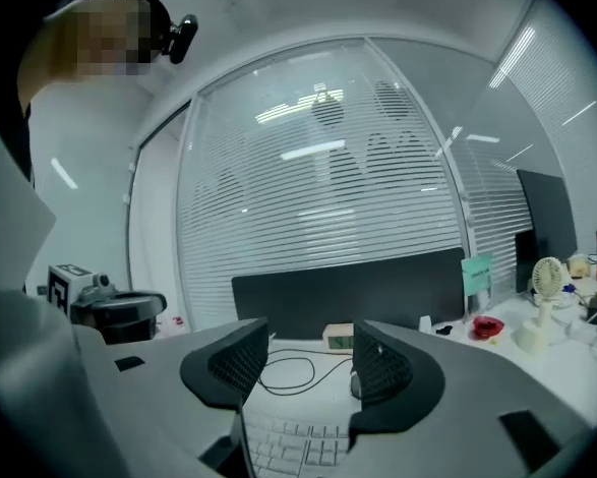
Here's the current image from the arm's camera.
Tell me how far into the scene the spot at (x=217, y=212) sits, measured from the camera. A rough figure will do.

67 centimetres

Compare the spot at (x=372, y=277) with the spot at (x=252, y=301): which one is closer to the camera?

the spot at (x=372, y=277)

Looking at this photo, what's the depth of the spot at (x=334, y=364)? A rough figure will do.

33 centimetres

